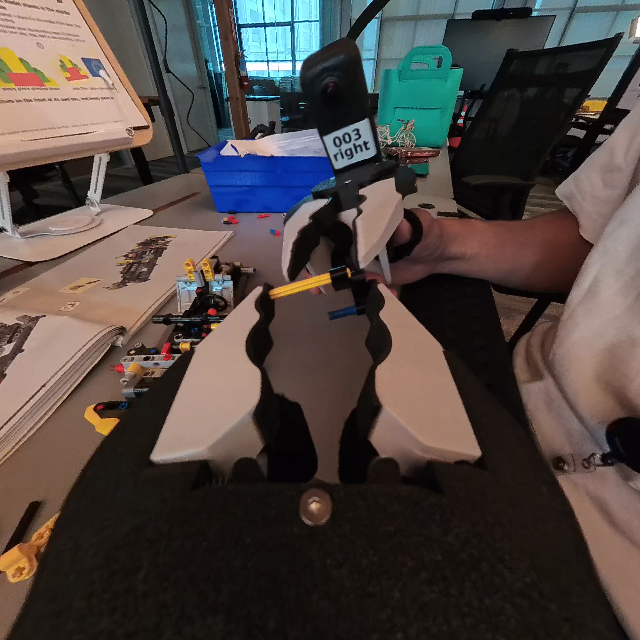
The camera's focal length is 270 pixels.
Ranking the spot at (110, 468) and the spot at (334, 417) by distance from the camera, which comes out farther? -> spot at (334, 417)
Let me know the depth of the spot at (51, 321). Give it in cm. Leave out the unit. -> 25.4
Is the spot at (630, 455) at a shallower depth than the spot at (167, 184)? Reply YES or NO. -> YES
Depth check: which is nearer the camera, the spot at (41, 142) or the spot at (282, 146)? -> spot at (41, 142)
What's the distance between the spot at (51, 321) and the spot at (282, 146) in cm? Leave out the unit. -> 43.4
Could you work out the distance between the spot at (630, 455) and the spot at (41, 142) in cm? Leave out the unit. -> 64.3
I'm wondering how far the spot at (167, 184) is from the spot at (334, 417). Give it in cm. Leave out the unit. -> 77.5
